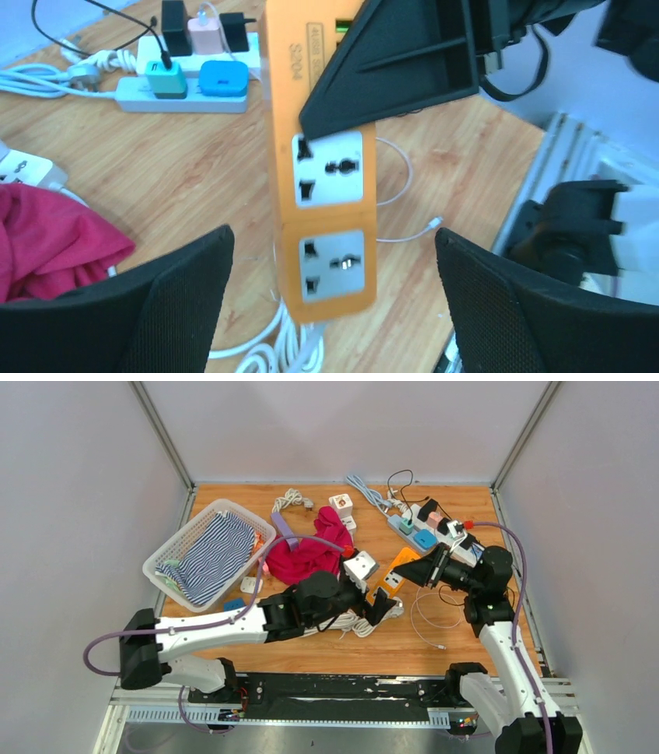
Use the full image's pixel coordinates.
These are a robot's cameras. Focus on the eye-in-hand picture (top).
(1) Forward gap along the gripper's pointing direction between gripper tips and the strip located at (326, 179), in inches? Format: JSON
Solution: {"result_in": 1.1}
